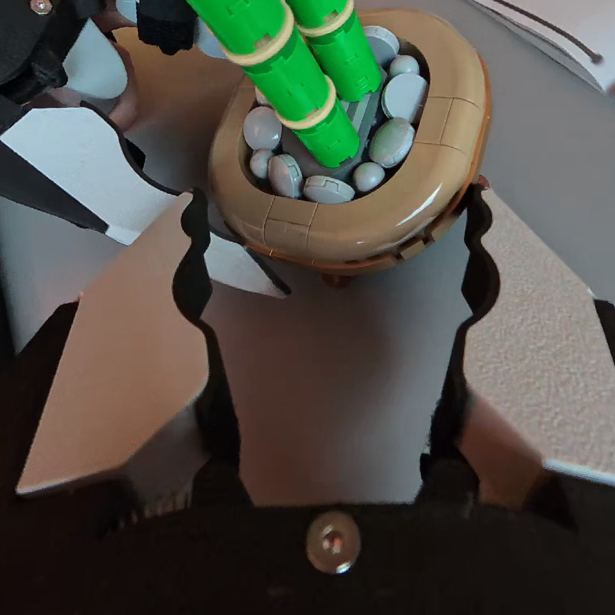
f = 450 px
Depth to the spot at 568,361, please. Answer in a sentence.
From the lens, the spot at 568,361 is about 7.6 centimetres away.
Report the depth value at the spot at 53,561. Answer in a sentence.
From where the picture was taken, the spot at 53,561 is about 6.1 centimetres away.
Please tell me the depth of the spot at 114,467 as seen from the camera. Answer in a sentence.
From the lens, the spot at 114,467 is about 6.8 centimetres away.
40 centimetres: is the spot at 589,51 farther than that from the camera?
no
